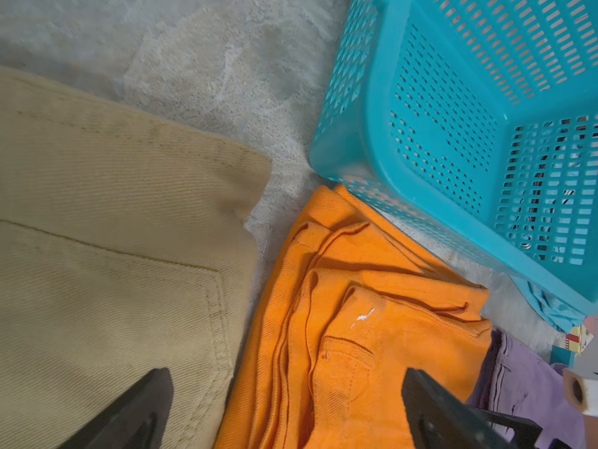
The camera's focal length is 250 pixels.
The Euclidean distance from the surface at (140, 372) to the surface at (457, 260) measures 34 cm.
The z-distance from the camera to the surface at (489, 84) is 31 cm.
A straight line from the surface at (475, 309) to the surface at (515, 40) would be 27 cm long.
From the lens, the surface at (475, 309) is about 28 cm away.
